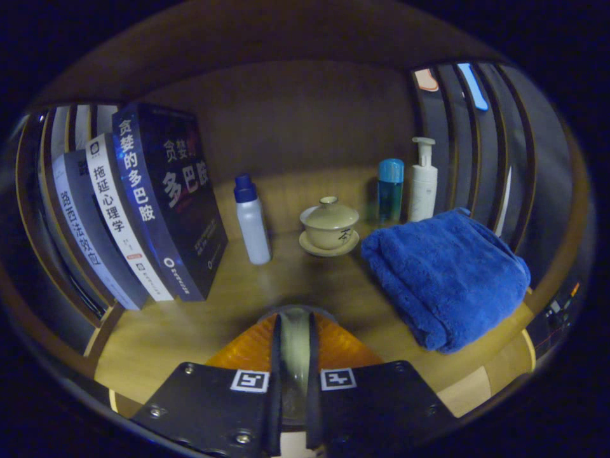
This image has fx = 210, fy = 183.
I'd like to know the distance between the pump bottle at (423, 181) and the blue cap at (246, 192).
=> Around 0.264 m.
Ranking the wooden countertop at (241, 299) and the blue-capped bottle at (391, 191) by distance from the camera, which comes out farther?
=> The blue-capped bottle.
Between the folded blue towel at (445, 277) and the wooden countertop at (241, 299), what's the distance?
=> Around 0.221 m.
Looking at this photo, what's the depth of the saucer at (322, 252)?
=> Around 0.281 m.
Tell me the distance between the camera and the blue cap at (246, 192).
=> Around 0.247 m.
